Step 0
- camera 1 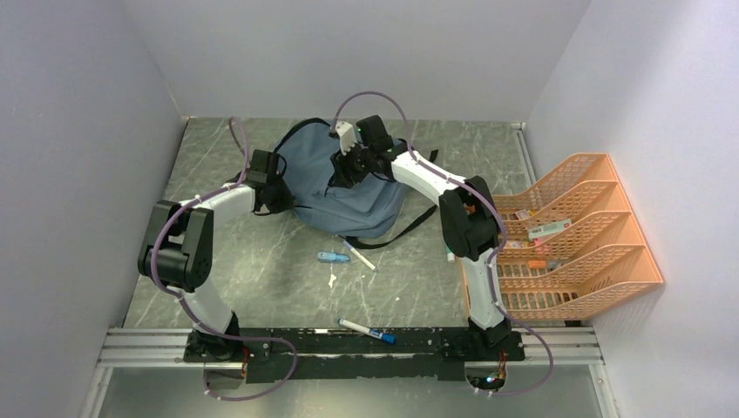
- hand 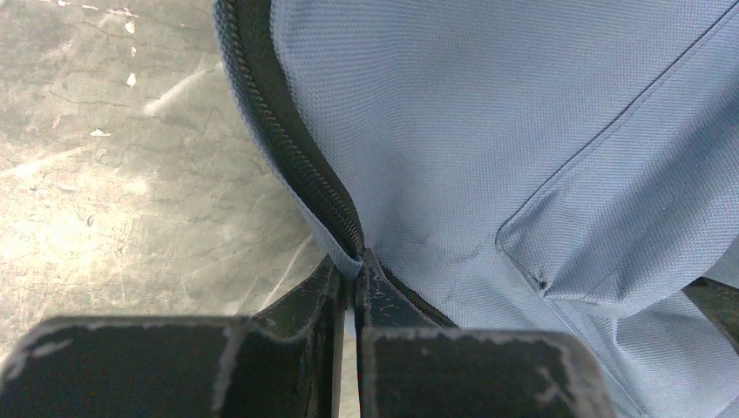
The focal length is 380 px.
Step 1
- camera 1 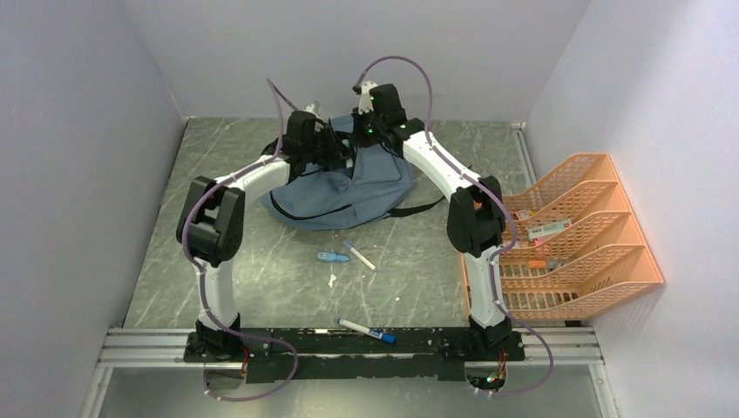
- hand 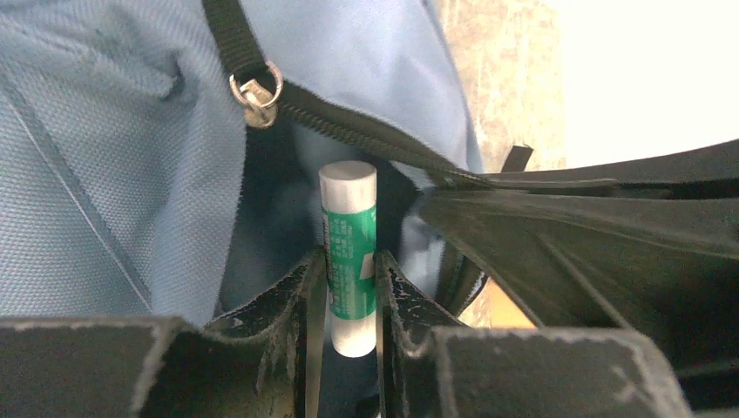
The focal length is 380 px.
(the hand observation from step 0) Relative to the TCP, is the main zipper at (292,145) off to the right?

No.

